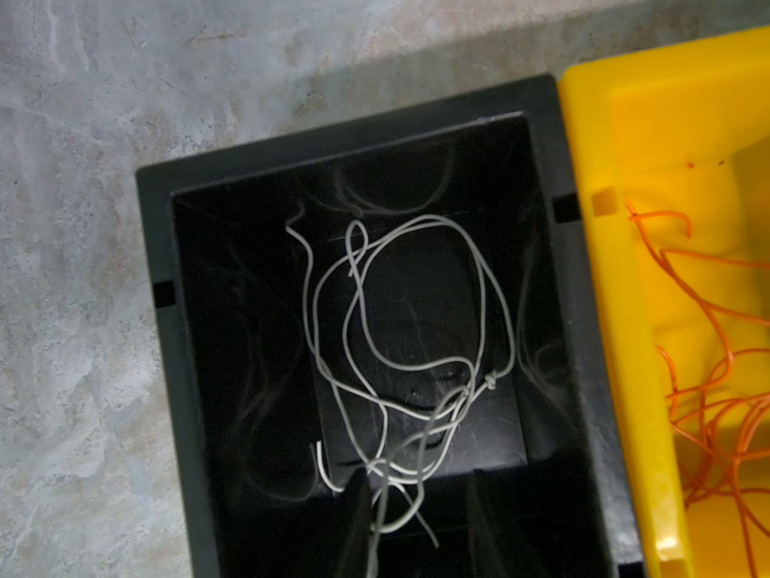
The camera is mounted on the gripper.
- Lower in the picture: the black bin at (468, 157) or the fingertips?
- In the picture, the fingertips appear lower than the black bin at (468, 157).
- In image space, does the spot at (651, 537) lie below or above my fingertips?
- The spot at (651, 537) appears below the fingertips in the shot.
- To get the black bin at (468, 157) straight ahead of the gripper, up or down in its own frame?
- Go up.
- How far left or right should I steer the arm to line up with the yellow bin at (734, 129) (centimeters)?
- Probably 11.8 centimeters to the right.
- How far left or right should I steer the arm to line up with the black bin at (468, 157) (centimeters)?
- Probably 1.7 centimeters to the right.
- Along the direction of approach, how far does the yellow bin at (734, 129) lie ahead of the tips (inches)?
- Close to 2.7 inches.
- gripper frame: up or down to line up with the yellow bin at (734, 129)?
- It's up in the gripper's frame.
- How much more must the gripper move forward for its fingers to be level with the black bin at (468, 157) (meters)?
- 0.047 meters from the fingertips.
